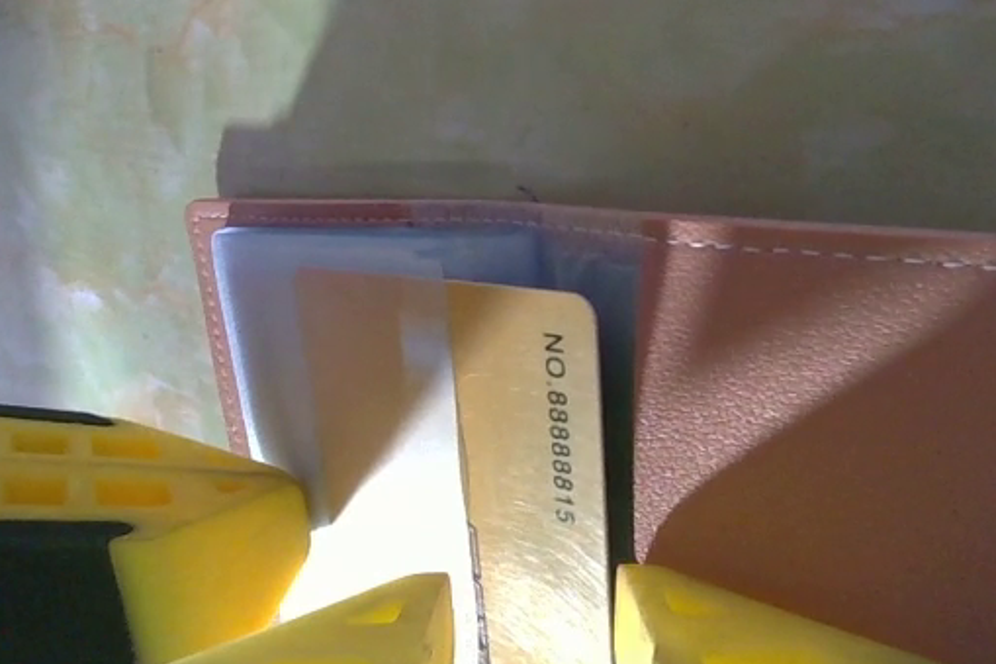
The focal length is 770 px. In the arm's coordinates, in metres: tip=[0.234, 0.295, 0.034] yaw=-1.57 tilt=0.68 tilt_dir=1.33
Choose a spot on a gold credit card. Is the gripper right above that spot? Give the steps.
Gold credit card: pixel (525, 424)
Spot straight below the gripper: (556, 586)
Error right in the image ≈ -0.004 m
Error up in the image ≈ 0.022 m
Image right, in the arm's axes = (cos(yaw), sin(yaw)) = (cos(-1.57), sin(-1.57)) = (0.001, -1.000)
Image up, in the arm's axes = (-sin(yaw), cos(yaw)) = (1.000, 0.001)
Move = error right * image right + error up * image up = -0.004 * (0.001, -1.000) + 0.022 * (1.000, 0.001) = (0.022, 0.004) m
Target = tip + move = (0.234, 0.295) + (0.022, 0.004) = (0.256, 0.299) m
Distance to move = sqrt(0.022^2 + 0.004^2) = 0.022 m
Lined up (within 0.02 m)? 0.022 >= 0.02, so no
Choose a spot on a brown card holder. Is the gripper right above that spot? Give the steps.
Brown card holder: pixel (867, 424)
Spot straight below the gripper: (556, 586)
Error right in the image ≈ 0.032 m
Error up in the image ≈ 0.029 m
Image right, in the arm's axes = (cos(yaw), sin(yaw)) = (cos(-1.57), sin(-1.57)) = (0.001, -1.000)
Image up, in the arm's axes = (-sin(yaw), cos(yaw)) = (1.000, 0.001)
Move = error right * image right + error up * image up = 0.032 * (0.001, -1.000) + 0.029 * (1.000, 0.001) = (0.029, -0.032) m
Target = tip + move = (0.234, 0.295) + (0.029, -0.032) = (0.263, 0.263) m
Distance to move = sqrt(0.029^2 + (-0.032)^2) = 0.043 m
Lined up (within 0.02 m)? 0.043 >= 0.02, so no
